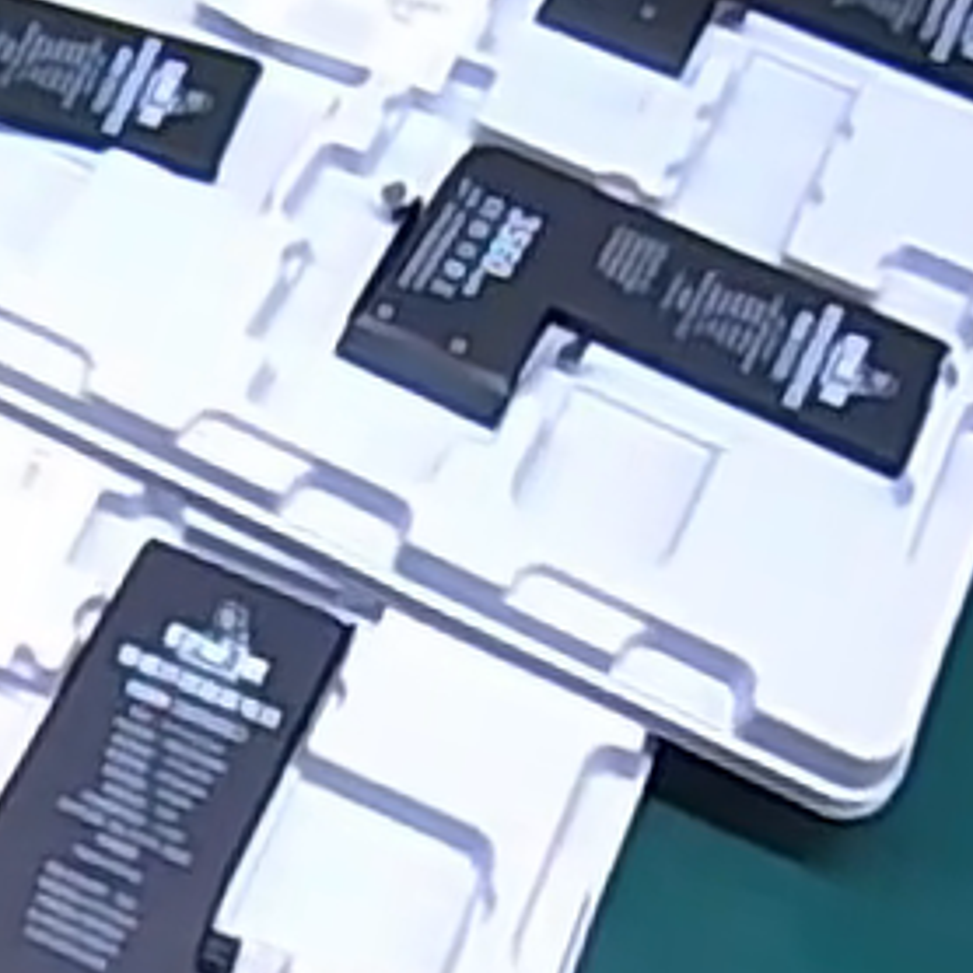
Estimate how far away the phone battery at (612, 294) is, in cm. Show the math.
Edges: (389, 242), (905, 468)
True size ≈ 10.3 cm
Size in pixels = √((905 - 389)² + (468 - 242)²) = 563 px
Focal length ≈ 2190 px
Distance from the camera = focal length × true size / size in pixels = 2190 × 10.3 / 563 = 40.1 cm
